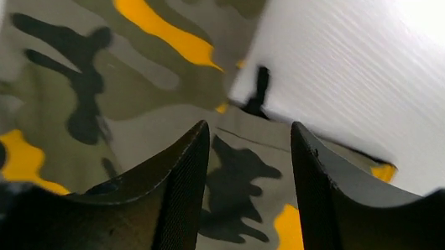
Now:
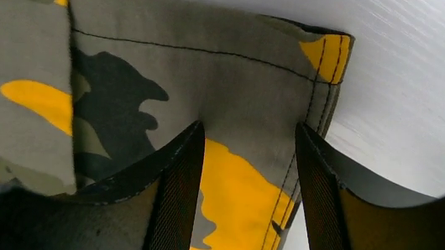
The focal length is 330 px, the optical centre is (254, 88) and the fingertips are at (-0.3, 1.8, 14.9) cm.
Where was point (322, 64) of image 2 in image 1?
[378, 176]
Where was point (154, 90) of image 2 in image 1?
[272, 172]
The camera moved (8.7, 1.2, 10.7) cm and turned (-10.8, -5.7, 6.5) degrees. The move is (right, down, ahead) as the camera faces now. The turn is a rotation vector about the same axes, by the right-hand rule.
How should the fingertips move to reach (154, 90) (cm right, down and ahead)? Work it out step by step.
In image 1: (272, 172)
Lens distortion: small
Corrected for the turn = (272, 172) rotated by (10.8, 5.7, -6.5) degrees = (310, 104)
Parallax in x = 310 − 154 = 156 px
Pixels from centre = 310 − 254 = 56 px
Depth = (focal length × move right − pixels from centre × move ahead) / parallax = (330 × 8.7 − 56 × 10.7) / 156 = (2871 − 599.2) / 156 = 2271.8 / 156 = 14.6 cm
Right of the camera = (x − centre x) × depth / focal length = (154 − 254) × 14.6 / 330 = -4.4 cm
Down from the camera = (y − centre y) × depth / focal length = (90 − 88) × 14.6 / 330 = 0.1 cm
Offset = (right, down, depth) − fingertips = (-4.4, 0.1, 14.6) − (-0.3, 1.8, 14.9) = (-4.1, -1.7, -0.3) cm
Is that point where the fingertips would close? maybe
